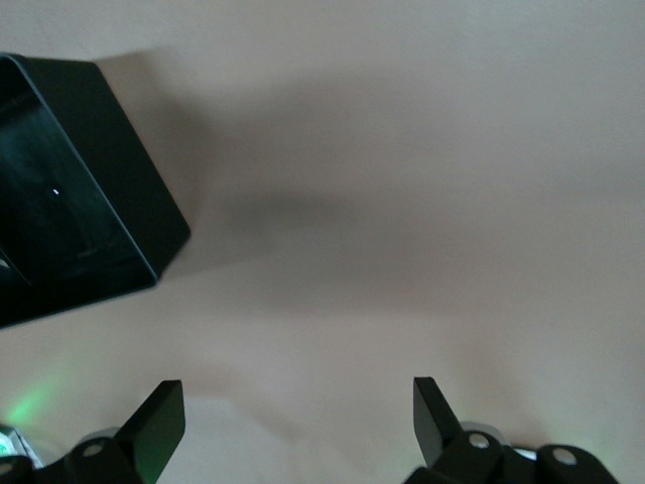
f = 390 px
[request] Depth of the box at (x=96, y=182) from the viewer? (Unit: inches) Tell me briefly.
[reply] About 13.7 inches.
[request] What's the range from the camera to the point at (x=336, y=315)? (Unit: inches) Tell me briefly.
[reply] Somewhere near 20.0 inches.
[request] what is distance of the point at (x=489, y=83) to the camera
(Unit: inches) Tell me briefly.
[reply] Looks like 13.9 inches.
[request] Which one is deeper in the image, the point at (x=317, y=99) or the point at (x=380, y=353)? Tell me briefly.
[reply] the point at (x=380, y=353)
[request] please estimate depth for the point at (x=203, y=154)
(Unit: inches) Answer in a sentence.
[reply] The camera is 17.1 inches from the point at (x=203, y=154).
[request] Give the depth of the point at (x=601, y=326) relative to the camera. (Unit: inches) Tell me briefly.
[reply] Around 17.6 inches.
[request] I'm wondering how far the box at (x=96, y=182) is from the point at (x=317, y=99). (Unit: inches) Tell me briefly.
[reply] About 8.7 inches.
